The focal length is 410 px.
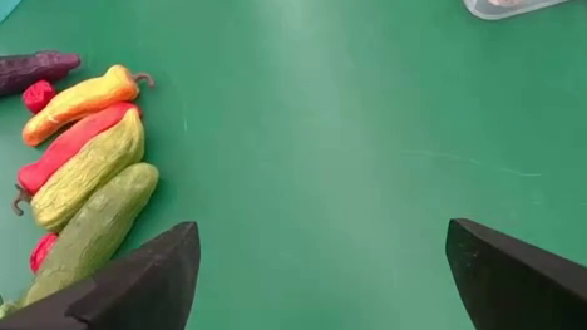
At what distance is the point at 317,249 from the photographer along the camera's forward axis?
344 millimetres

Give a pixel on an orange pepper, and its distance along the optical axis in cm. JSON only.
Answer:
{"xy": [79, 101], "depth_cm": 37.8}

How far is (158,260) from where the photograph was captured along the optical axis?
79 millimetres

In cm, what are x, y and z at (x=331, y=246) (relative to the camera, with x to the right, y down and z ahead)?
(3.2, 6.9, 34.3)

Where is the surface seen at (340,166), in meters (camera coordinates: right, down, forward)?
(0.042, 0.001, 0.368)

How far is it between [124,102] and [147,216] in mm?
115

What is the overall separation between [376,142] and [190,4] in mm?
260

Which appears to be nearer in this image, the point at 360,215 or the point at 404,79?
the point at 360,215

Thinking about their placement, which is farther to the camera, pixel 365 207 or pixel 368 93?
pixel 368 93

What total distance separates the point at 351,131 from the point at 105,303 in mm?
332

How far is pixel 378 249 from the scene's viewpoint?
13.37 inches

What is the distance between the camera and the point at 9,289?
1.157ft

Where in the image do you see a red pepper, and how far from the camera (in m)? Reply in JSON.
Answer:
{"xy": [67, 147], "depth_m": 0.359}

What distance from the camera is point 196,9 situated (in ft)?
1.47

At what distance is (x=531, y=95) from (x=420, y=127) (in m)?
0.10

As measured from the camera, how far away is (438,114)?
0.38 meters

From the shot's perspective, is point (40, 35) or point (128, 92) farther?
point (40, 35)

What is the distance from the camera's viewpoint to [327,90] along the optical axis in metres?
0.40

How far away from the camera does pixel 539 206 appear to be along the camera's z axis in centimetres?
34.2
